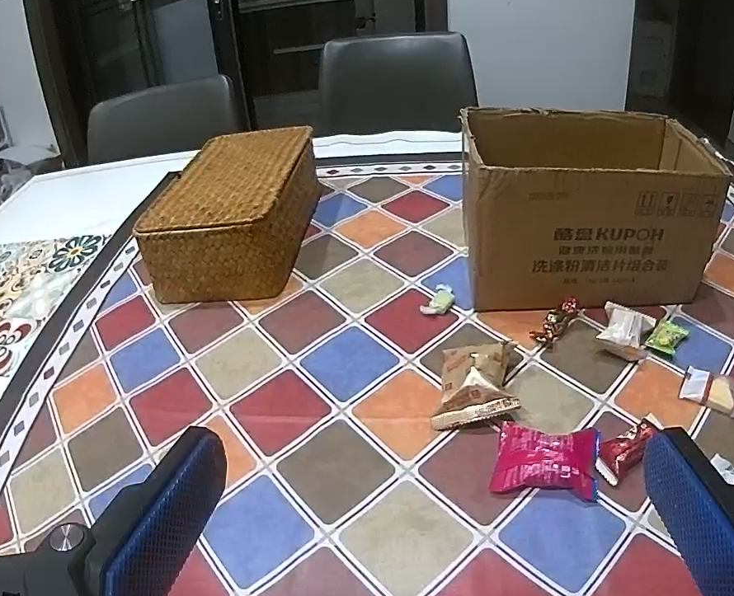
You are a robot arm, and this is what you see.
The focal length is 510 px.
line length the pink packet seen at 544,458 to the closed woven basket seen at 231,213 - 362 millimetres
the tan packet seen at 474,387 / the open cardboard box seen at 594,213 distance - 175 millimetres
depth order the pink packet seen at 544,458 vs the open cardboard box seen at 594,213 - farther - the open cardboard box
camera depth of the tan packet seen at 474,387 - 362 millimetres
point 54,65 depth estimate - 1572 millimetres
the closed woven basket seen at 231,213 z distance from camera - 488 millimetres
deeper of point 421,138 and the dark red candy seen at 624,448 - point 421,138
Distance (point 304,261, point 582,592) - 435 millimetres
